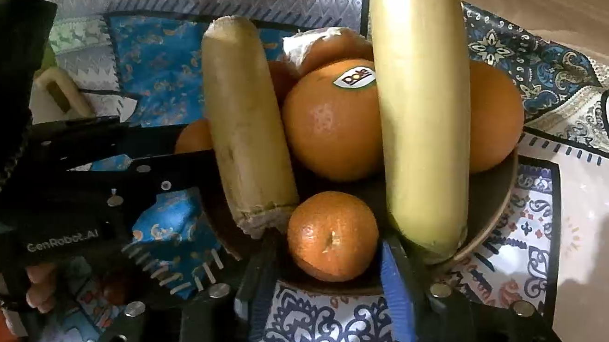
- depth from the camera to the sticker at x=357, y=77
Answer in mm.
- about 122 millimeters
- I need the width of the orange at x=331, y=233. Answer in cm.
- about 3.4 centimeters
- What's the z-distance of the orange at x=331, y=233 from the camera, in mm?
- about 98 millimeters
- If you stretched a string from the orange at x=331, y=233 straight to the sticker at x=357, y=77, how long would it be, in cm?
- about 6.8 centimeters
